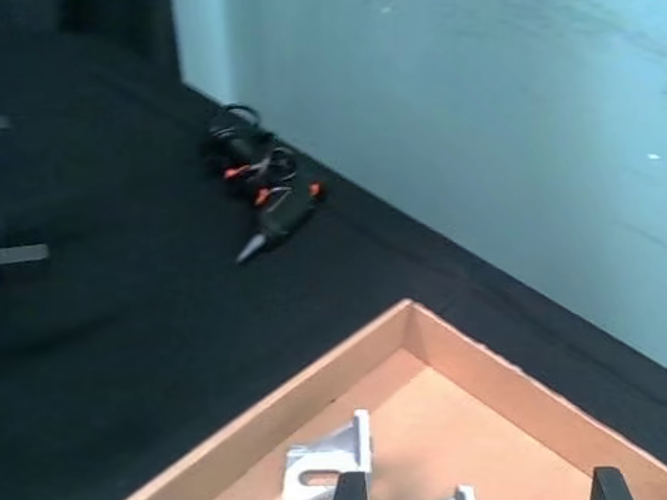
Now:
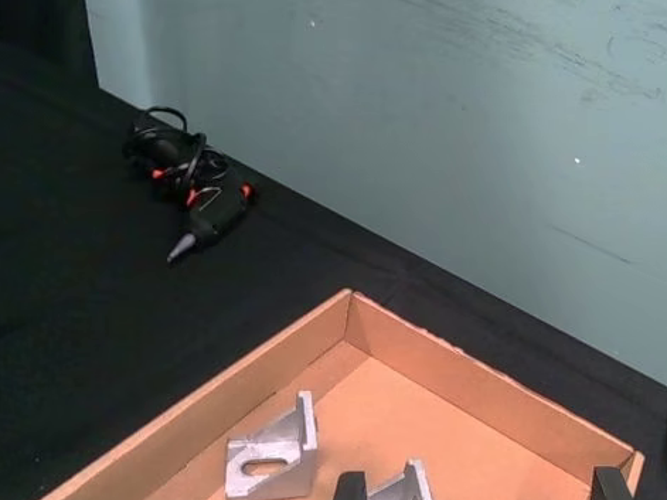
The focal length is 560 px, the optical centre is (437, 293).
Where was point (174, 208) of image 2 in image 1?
[245, 207]
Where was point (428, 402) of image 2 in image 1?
[483, 417]
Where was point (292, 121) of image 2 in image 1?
[362, 107]
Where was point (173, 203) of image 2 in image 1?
[244, 201]
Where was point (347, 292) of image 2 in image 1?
[407, 303]
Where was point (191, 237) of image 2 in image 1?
[261, 237]
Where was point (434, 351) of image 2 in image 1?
[490, 367]
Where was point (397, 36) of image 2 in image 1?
[470, 23]
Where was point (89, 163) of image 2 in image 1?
[169, 159]
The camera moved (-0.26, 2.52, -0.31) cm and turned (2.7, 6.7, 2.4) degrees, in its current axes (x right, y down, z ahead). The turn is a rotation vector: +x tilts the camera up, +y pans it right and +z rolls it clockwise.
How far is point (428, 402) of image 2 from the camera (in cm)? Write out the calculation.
In image 1: (483, 417)
Lens distortion: small
Corrected for the turn = (483, 417) rotated by (-2.7, -6.7, -2.4) degrees = (423, 444)
Disparity in y = 444 - 402 = 42 px
Pixels from centre = 444 - 293 = 151 px
Depth = (focal length * move down - pixels from centre * move ahead) / disparity = (560 * 2.52 - 151 * (-0.31)) / 42 = (1411.2 - (-46.81)) / 42 = 1458.01 / 42 = 34.7 cm
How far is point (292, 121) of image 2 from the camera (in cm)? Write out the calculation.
In image 1: (362, 107)
Lens distortion: small
Corrected for the turn = (362, 107) rotated by (-2.7, -6.7, -2.4) degrees = (288, 137)
Disparity in y = 137 - 121 = 16 px
Pixels from centre = 137 - 293 = -156 px
Depth = (focal length * move down - pixels from centre * move ahead) / disparity = (560 * 2.52 - (-156) * (-0.31)) / 16 = (1411.2 - 48.36) / 16 = 1362.84 / 16 = 85.2 cm
